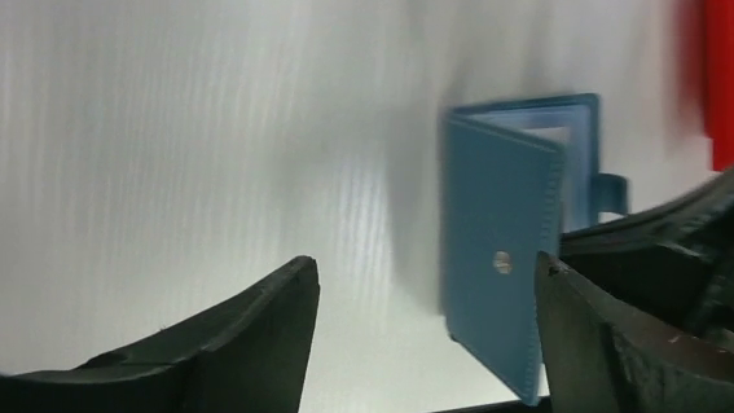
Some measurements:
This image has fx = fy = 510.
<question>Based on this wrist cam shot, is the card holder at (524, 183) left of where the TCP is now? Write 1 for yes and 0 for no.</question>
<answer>0</answer>
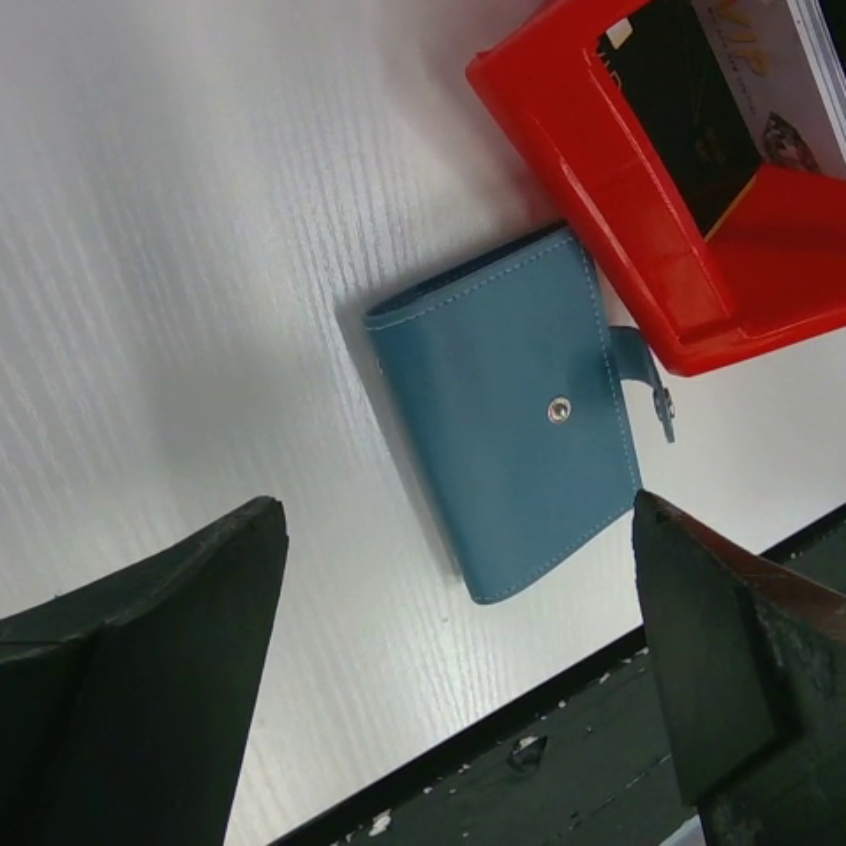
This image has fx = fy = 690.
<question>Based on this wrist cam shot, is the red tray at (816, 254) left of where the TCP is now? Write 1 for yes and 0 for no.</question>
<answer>0</answer>
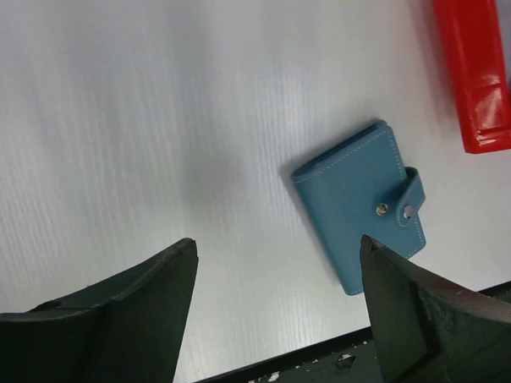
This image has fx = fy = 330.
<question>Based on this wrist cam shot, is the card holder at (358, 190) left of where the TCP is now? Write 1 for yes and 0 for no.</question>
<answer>0</answer>
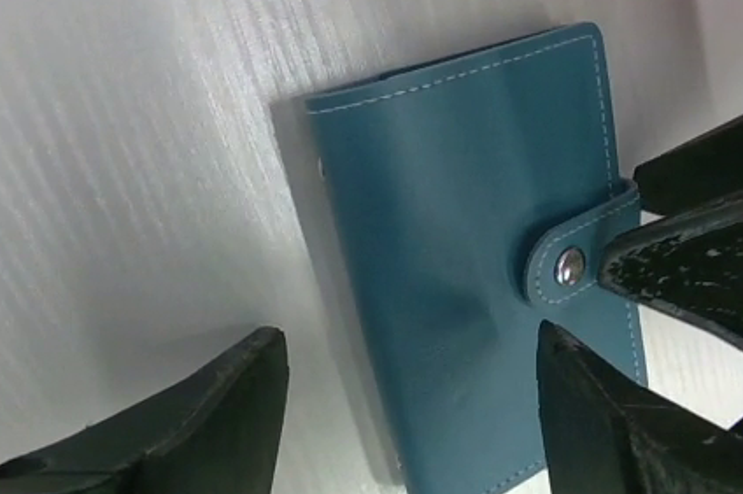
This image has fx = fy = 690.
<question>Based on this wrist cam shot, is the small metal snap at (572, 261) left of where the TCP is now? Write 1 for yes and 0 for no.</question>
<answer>0</answer>
